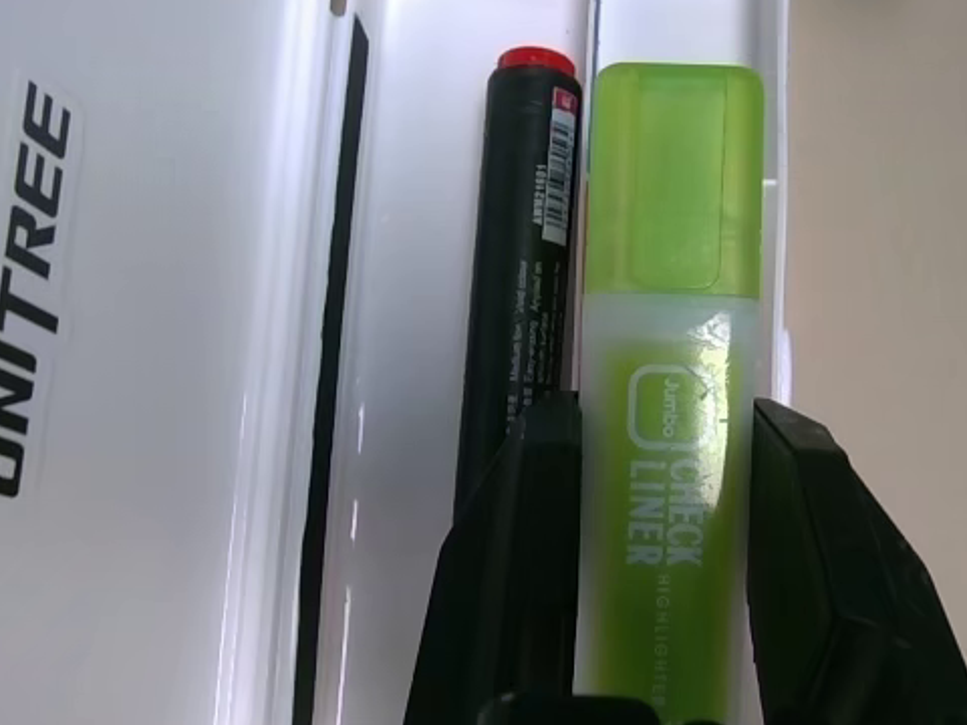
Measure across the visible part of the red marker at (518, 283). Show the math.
Real size ≈ 1.8 cm
Edge pixels: (471, 280), (567, 288)
Size in the image = √((567 - 471)² + (288 - 280)²) = 96 px
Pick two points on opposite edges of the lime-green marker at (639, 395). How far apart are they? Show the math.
Real size ≈ 2.3 cm
Edge pixels: (580, 392), (749, 401)
Size in the image = √((749 - 580)² + (401 - 392)²) = 169 px
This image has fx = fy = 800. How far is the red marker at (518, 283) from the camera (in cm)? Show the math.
Depth = focal length × real size / size in the image = 800 × 1.8 / 96 = 15.0 cm
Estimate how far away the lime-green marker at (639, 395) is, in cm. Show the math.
Depth = focal length × real size / size in the image = 800 × 2.3 / 169 = 10.9 cm
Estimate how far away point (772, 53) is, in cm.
16.0
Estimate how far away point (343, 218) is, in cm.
15.7
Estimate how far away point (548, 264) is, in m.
0.145
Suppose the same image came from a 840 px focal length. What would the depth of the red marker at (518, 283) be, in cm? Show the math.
Depth = focal length × real size / size in the image = 840 × 1.8 / 96 = 15.8 cm
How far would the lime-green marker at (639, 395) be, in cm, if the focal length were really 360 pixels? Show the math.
Depth = focal length × real size / size in the image = 360 × 2.3 / 169 = 4.9 cm
